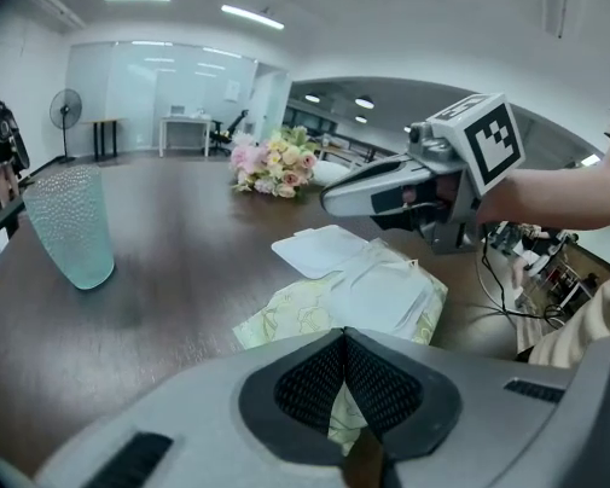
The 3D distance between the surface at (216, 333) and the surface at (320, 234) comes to two hundred eight millimetres.
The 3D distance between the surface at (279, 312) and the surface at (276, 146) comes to three hundred fifty-six millimetres.
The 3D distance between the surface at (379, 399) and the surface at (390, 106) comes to four thousand nine hundred ninety-three millimetres.
